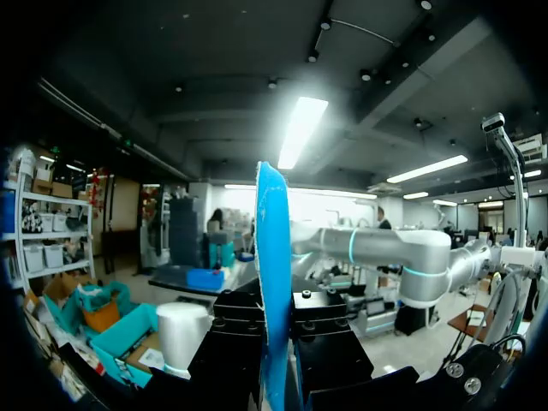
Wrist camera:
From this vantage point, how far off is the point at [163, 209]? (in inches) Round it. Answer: ~150 in
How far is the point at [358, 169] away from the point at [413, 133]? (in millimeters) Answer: ~2111 mm
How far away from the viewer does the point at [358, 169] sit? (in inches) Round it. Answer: ~176 in
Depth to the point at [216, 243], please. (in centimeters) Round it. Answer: ~193 cm
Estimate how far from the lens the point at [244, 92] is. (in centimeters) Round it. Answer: ~212 cm
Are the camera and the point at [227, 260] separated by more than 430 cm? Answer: no
